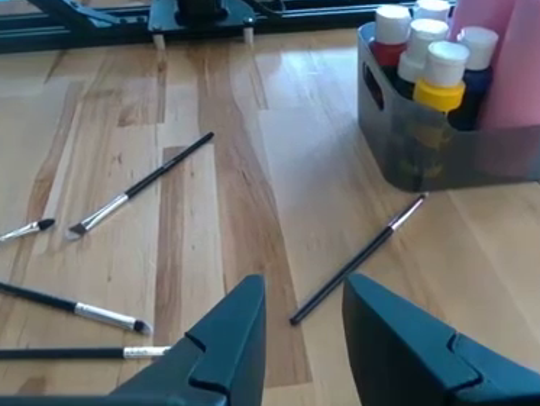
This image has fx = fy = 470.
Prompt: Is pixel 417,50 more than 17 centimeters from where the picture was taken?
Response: Yes

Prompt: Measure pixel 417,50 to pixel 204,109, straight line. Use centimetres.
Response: Approx. 20.6 centimeters

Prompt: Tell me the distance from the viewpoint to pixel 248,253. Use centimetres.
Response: Approx. 32.2 centimeters

